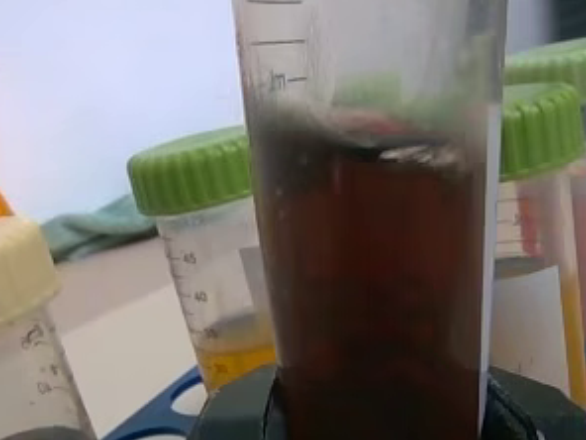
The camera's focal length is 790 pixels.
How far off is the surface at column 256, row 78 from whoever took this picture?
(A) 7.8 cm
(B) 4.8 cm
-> A
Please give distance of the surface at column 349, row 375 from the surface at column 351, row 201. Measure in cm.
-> 1.7 cm
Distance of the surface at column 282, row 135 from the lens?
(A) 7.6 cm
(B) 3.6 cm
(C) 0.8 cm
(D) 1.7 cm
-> A
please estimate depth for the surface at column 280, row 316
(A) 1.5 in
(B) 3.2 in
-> B
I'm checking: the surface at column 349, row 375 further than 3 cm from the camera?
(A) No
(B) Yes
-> B
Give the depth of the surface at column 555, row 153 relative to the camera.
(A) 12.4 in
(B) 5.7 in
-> B
